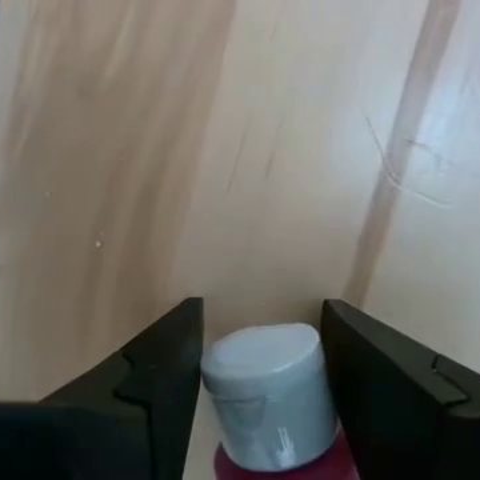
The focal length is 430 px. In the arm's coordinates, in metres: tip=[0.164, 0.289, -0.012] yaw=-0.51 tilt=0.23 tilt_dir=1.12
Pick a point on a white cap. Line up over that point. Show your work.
White cap: pixel (263, 388)
Where the gripper would land: (265, 316)
Gap right in the picture ≈ -0.002 m
Gap up in the picture ≈ -0.006 m
Picture right, in the arm's axes = (cos(yaw), sin(yaw)) = (cos(-0.51), sin(-0.51)) = (0.873, -0.488)
Picture up, in the arm's axes = (-sin(yaw), cos(yaw)) = (0.488, 0.873)
Move = gap right × picture right + gap up × picture up = -0.002 × (0.873, -0.488) + (-0.006) × (0.488, 0.873) = (-0.005, -0.004) m
Goal = tip + move = (0.164, 0.289) + (-0.005, -0.004) = (0.159, 0.285) m
Distance to move = √((-0.005)² + (-0.004)²) = 0.006 m
Lined up before moving (within 0.02 m)? 0.006 < 0.02, so yes
